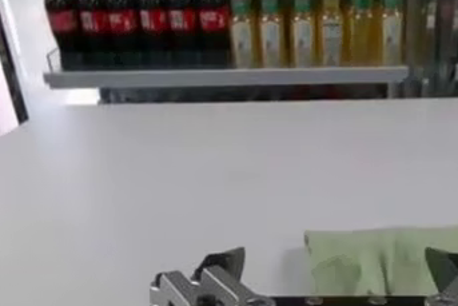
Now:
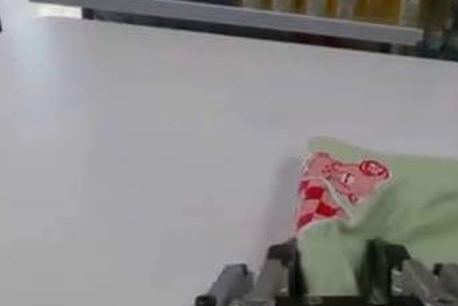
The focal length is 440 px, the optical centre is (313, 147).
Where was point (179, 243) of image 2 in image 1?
[142, 290]
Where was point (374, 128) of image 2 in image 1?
[327, 173]
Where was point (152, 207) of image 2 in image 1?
[125, 263]
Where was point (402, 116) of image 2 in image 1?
[356, 158]
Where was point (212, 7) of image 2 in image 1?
[210, 72]
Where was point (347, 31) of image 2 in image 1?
[336, 77]
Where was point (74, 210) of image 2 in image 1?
[62, 272]
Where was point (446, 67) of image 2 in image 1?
[408, 105]
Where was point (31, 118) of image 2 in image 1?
[35, 199]
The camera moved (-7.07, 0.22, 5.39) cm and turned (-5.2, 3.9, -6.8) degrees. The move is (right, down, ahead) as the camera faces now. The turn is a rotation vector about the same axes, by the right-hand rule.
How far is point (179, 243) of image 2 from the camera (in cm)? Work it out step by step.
In image 1: (142, 290)
Lens distortion: small
With the camera's turn undone = (142, 290) rotated by (5.2, -3.9, 6.8) degrees = (97, 228)
Parallax in x = 97 − 179 = -82 px
Pixels from centre = 97 − 313 = -216 px
Depth = (focal length × move right − pixels from centre × move ahead) / parallax = (440 × (-7.07) − (-216) × 5.39) / (-82) = (-3110.8 − (-1164.24)) / (-82) = -1946.56 / (-82) = 23.7 cm
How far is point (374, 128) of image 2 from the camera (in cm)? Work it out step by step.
In image 1: (327, 173)
Lens distortion: small
With the camera's turn undone = (327, 173) rotated by (5.2, -3.9, 6.8) degrees = (296, 133)
Parallax in x = 296 − 374 = -78 px
Pixels from centre = 296 − 313 = -17 px
Depth = (focal length × move right − pixels from centre × move ahead) / parallax = (440 × (-7.07) − (-17) × 5.39) / (-78) = (-3110.8 − (-91.63)) / (-78) = -3019.17 / (-78) = 38.7 cm
